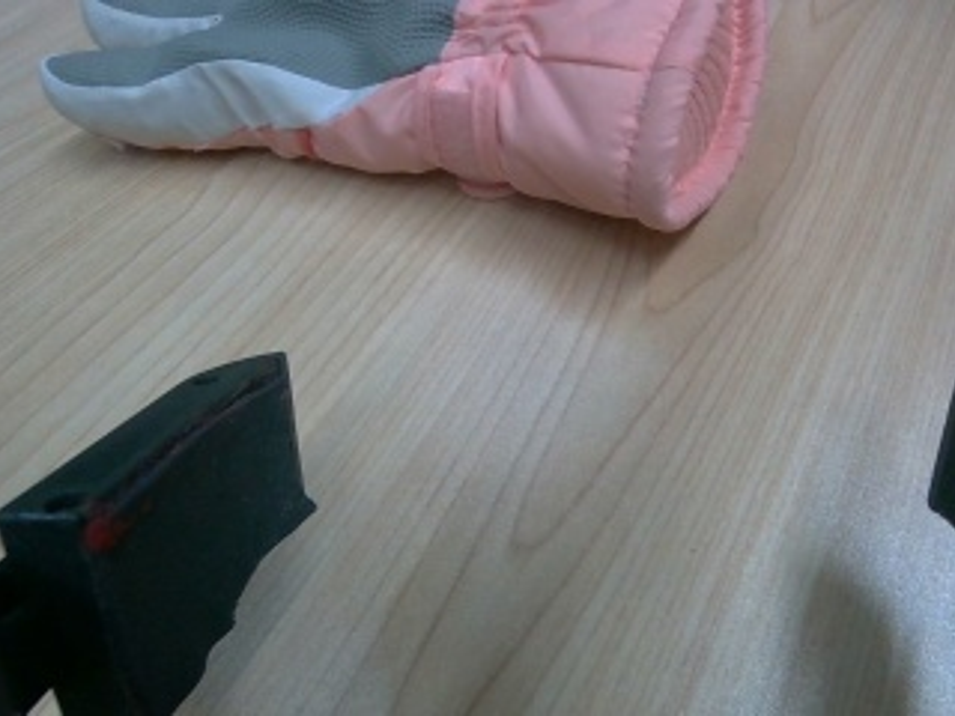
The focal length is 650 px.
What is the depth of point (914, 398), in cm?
12.6
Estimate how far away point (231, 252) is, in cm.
16.5
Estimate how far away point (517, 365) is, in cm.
13.8
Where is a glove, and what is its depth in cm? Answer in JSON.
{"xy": [574, 99], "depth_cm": 13.3}
